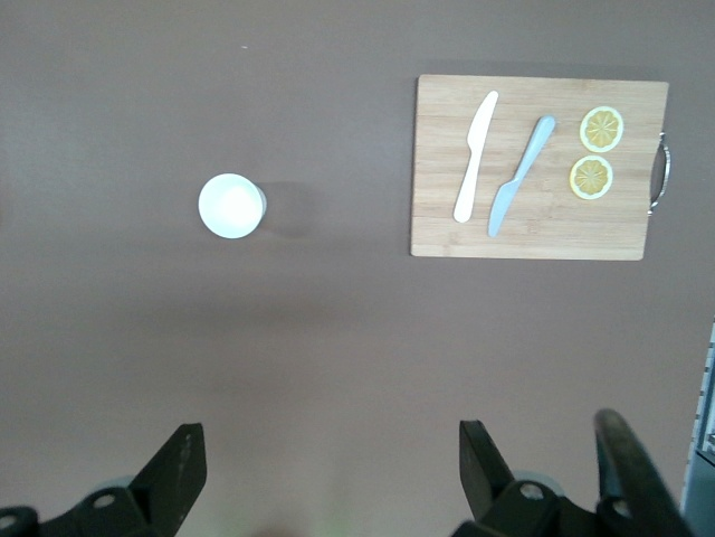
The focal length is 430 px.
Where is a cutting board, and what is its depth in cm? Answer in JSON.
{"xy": [550, 224], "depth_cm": 59.5}
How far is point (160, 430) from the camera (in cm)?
65.7
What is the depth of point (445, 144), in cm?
57.0
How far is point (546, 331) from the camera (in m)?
0.636
